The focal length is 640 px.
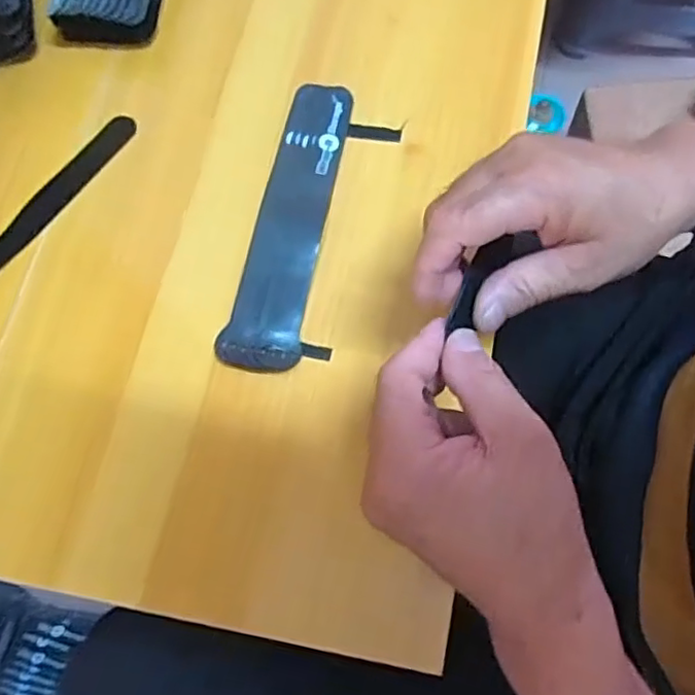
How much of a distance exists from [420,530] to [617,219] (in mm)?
158

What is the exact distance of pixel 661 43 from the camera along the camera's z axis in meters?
0.954

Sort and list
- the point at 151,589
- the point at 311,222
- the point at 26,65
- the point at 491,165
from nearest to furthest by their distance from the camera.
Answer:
the point at 491,165
the point at 151,589
the point at 311,222
the point at 26,65

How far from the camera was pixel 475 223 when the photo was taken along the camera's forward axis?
0.897ft

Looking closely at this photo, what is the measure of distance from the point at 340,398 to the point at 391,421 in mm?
138

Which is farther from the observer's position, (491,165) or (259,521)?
(259,521)

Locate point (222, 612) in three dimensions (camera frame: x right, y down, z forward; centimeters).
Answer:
(-6.5, 14.1, 36.7)

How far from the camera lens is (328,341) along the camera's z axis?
0.398 metres

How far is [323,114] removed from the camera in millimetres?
431

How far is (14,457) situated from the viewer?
0.377 meters

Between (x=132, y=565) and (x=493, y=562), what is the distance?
0.219 m

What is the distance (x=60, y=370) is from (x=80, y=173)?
141 millimetres

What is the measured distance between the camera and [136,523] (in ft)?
1.256

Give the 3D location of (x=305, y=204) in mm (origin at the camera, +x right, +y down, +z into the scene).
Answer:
(-27, -95, 422)

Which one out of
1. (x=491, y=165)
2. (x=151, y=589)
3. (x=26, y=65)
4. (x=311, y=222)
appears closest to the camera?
(x=491, y=165)

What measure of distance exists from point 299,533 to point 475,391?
0.538 feet

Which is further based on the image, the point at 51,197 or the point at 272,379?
the point at 51,197

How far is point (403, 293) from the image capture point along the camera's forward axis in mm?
403

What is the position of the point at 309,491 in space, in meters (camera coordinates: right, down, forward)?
(-0.021, 0.084, 0.390)

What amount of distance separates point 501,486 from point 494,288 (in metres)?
0.094

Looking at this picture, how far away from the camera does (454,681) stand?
450 mm

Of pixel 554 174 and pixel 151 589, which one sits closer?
pixel 554 174

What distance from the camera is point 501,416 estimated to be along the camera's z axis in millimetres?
264
